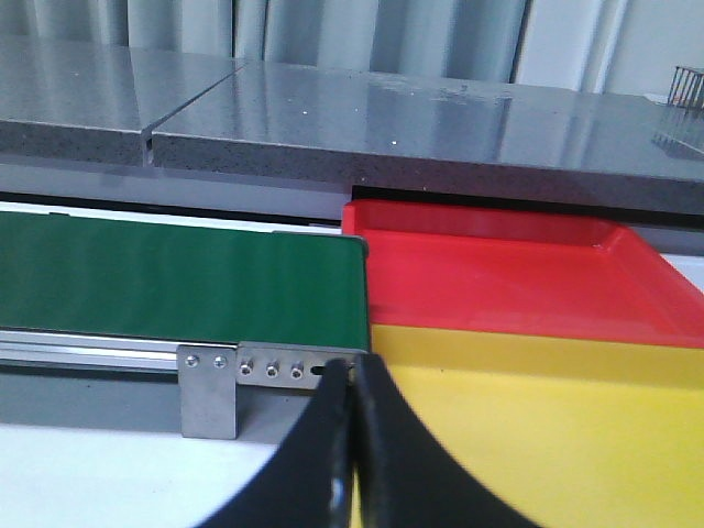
> Right or left: which way to slide the gripper toward the yellow tray located at [583, 431]?
Going by the photo, right.
> Along the approach vector, what's the offset from the TCP to the yellow tray located at [583, 431]?
Something like 20.0 cm.
> Going by the picture from the wrist, should the gripper shift up or shift down to point at the yellow tray located at [583, 431]?
Down.
